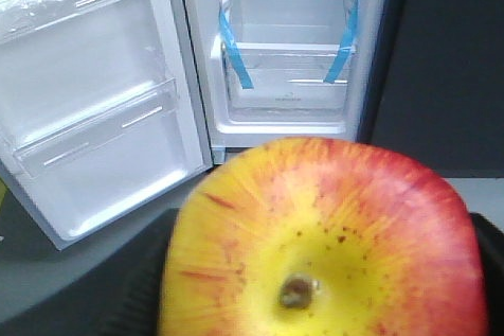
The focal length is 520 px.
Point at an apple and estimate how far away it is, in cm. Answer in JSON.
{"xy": [322, 267], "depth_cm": 8.2}
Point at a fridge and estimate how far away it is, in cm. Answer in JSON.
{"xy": [179, 25], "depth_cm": 93.4}
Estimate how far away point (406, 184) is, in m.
0.10
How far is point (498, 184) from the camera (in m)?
1.40
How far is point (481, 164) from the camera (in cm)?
135.5
